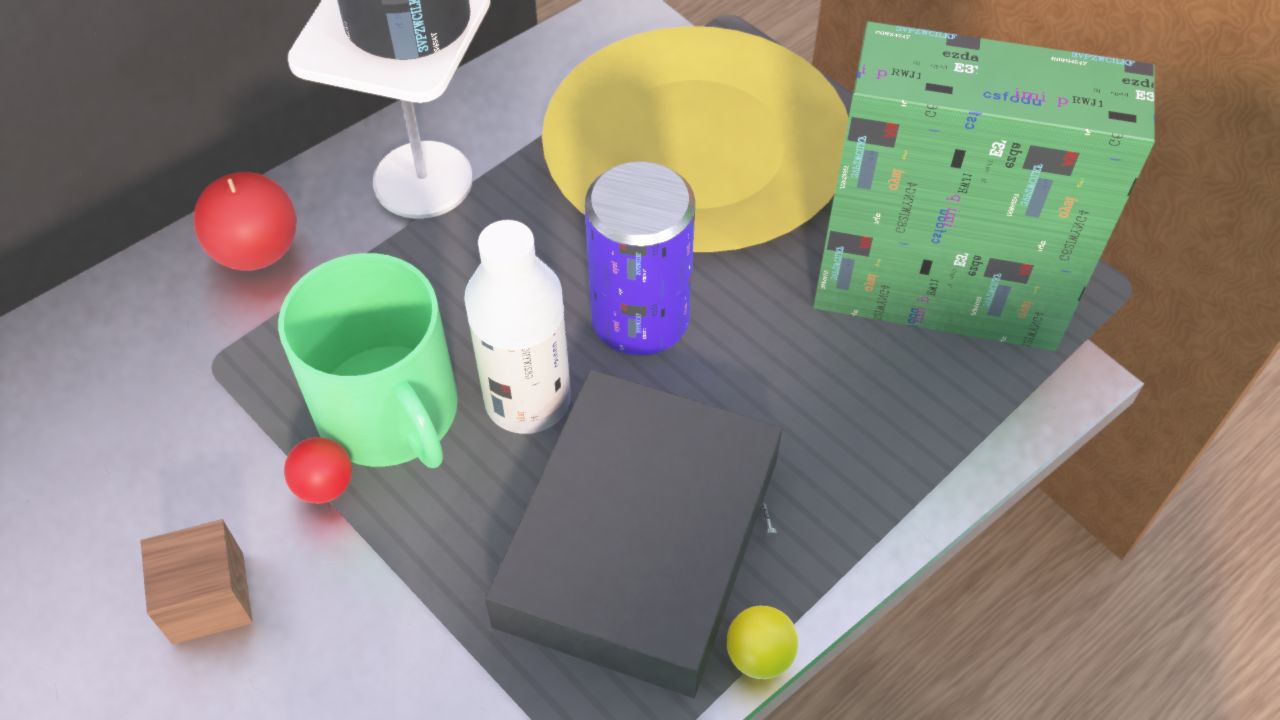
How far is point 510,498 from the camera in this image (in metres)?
0.782

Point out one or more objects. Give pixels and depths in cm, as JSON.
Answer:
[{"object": "mug", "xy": [365, 337], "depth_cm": 82.8}, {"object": "box", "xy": [636, 532], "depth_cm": 72.1}]

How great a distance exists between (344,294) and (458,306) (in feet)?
0.320

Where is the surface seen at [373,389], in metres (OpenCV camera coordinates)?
(-0.151, 0.017, 0.724)

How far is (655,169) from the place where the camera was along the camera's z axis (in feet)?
2.525

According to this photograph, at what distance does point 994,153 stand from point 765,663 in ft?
1.012

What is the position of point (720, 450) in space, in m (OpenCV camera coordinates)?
(0.047, 0.053, 0.751)

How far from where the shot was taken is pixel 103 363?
2.759 feet

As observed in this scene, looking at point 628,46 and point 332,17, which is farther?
point 628,46

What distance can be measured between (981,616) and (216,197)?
929 mm

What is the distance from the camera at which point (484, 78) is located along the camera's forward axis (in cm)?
99.1

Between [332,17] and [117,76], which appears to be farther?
[117,76]

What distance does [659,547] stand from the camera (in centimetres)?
71.6

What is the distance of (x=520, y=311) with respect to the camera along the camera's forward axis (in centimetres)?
71.1

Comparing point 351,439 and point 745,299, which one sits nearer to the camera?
point 351,439

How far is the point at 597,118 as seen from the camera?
0.952 meters

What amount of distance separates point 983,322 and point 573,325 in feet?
0.886

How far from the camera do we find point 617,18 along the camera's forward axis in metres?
1.029
